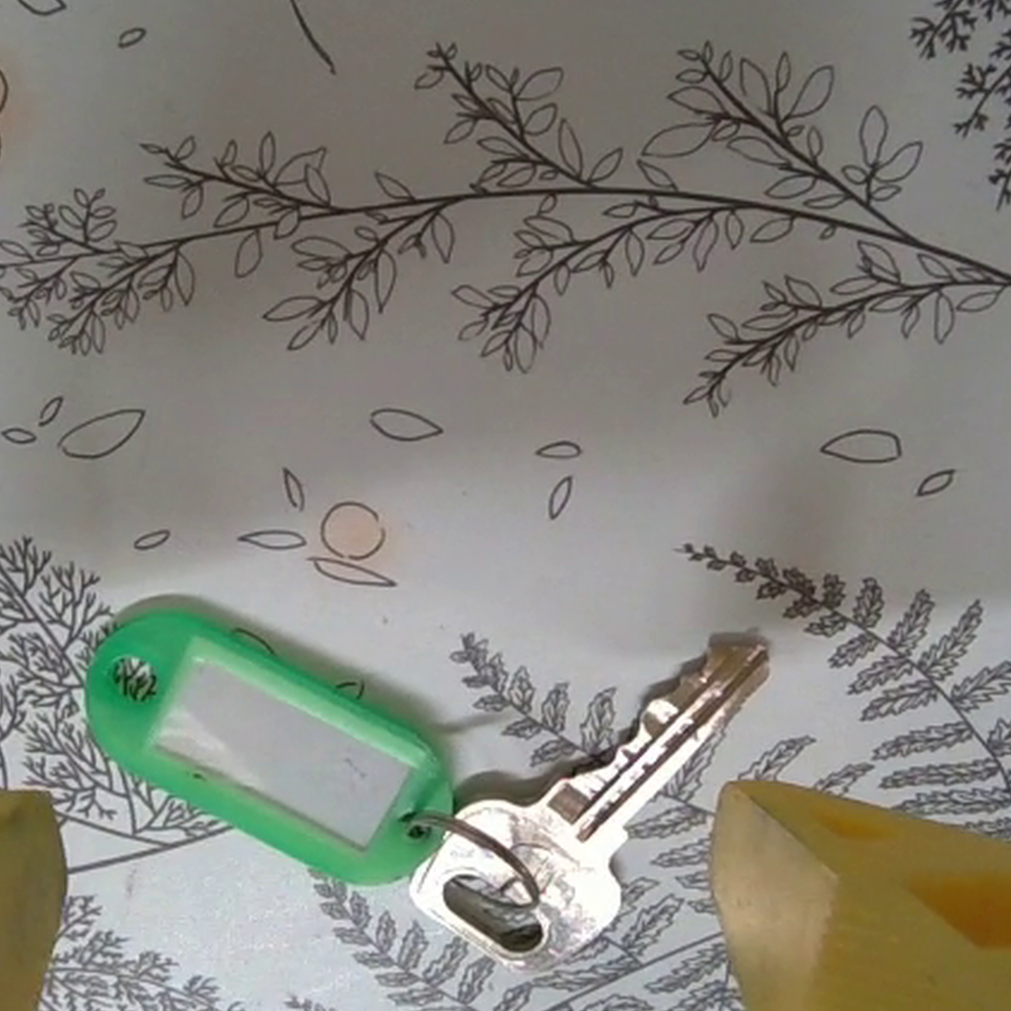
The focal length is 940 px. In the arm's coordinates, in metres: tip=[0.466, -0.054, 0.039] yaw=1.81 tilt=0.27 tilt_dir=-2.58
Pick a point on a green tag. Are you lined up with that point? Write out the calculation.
Green tag: pixel (259, 743)
Spot straight below the gripper: (400, 727)
Error right in the image ~ -0.018 m
Error up in the image ~ -0.003 m
Image right, in the arm's axes = (cos(yaw), sin(yaw)) = (cos(1.81), sin(1.81)) = (-0.237, 0.972)
Image up, in the arm's axes = (-sin(yaw), cos(yaw)) = (-0.972, -0.237)
Move = error right * image right + error up * image up = -0.018 * (-0.237, 0.972) + (-0.003) * (-0.972, -0.237) = (0.007, -0.017) m
Target = tip + move = (0.466, -0.054) + (0.007, -0.017) = (0.473, -0.071) m
Length of the move = sqrt(0.007**2 + (-0.017)**2) = 0.018 m
Lined up (within 0.02 m)? 0.018 < 0.02, so yes
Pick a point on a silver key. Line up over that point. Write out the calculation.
Silver key: pixel (564, 834)
Spot straight below the gripper: (400, 727)
Error right in the image ~ 0.020 m
Error up in the image ~ -0.014 m
Image right, in the arm's axes = (cos(yaw), sin(yaw)) = (cos(1.81), sin(1.81)) = (-0.237, 0.972)
Image up, in the arm's axes = (-sin(yaw), cos(yaw)) = (-0.972, -0.237)
Move = error right * image right + error up * image up = 0.020 * (-0.237, 0.972) + (-0.014) * (-0.972, -0.237) = (0.009, 0.023) m
Target = tip + move = (0.466, -0.054) + (0.009, 0.023) = (0.475, -0.031) m
Length of the move = sqrt(0.009**2 + 0.023**2) = 0.025 m
Lined up before moving (within 0.02 m)? 0.025 >= 0.02, so no
